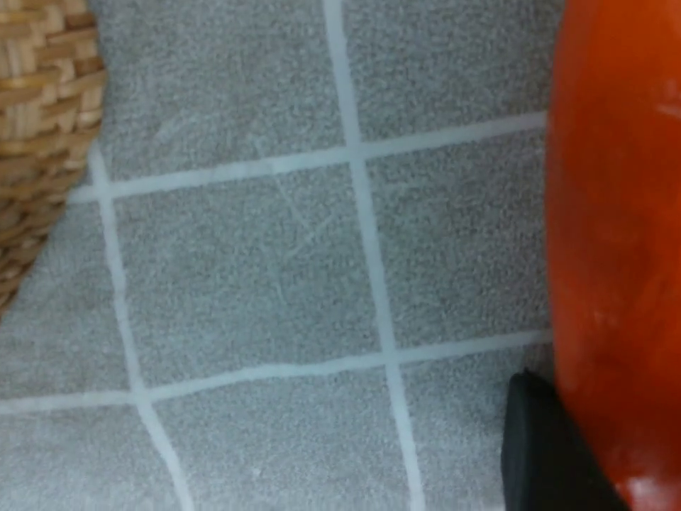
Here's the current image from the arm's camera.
depth check: point x=533, y=404 vs point x=376, y=350, which is farther
Point x=376, y=350 sits farther back.
What distance separates point x=484, y=370 from the camera?
Estimated at 5.0 inches.
Point x=191, y=475 from point x=533, y=404, distance?
Roughly 3.1 inches.
Ranking point x=191, y=475 and point x=171, y=83 by distance from the camera, which comes out farther?
That would be point x=191, y=475.
Camera-to-point x=57, y=470 range?
About 5.7 inches from the camera.
How far does the camera sit from point x=477, y=404?
Maybe 5.1 inches.
Let me check the distance from point x=484, y=370 to point x=57, y=470.
That's roughly 3.7 inches.
